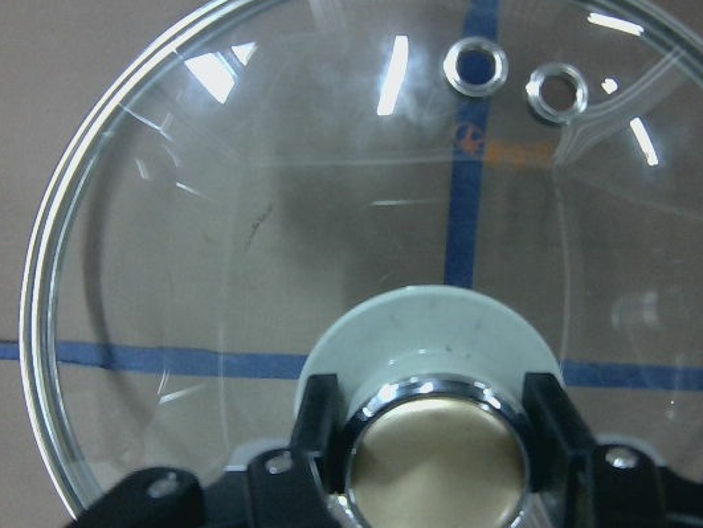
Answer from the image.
Please report the distance between the lens and pixel (246, 495).
Answer: I'd estimate 10.4 cm.
How far from the camera would you say pixel (460, 69) is?
Answer: It's 19.4 cm away.
i need the depth for pixel (122, 441)
Answer: Close to 23.9 cm.
Depth of pixel (138, 189) from the viewer?
Answer: 20.9 cm.
So which is further, pixel (693, 160) or pixel (17, 492)?
Answer: Pixel (17, 492) is the more distant one.
Could you estimate how far pixel (424, 61) is from the camera?
Answer: Looks like 19.5 cm.
